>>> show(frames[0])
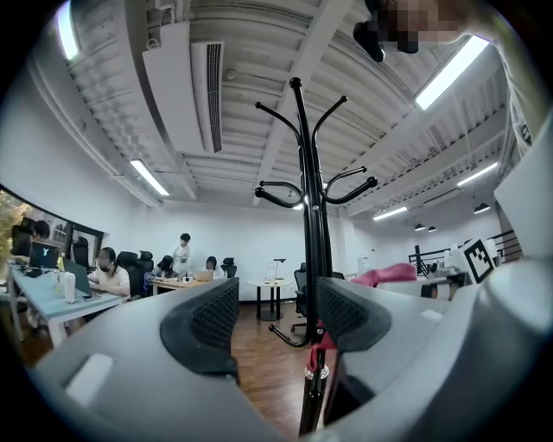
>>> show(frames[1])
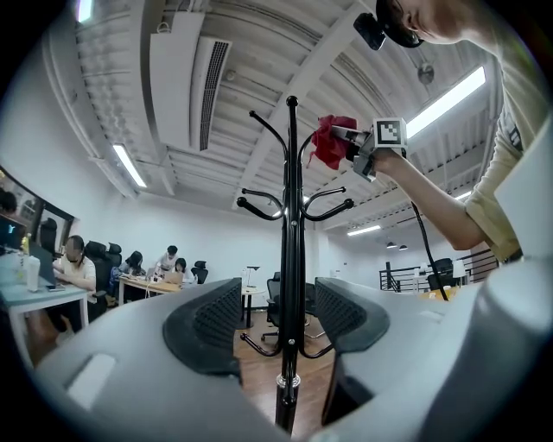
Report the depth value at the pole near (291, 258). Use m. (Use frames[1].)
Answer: 0.26
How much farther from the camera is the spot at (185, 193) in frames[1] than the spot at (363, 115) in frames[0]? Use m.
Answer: 1.67
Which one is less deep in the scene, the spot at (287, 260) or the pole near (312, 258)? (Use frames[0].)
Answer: pole near (312, 258)
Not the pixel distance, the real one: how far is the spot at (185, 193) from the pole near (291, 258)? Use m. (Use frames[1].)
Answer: 3.71
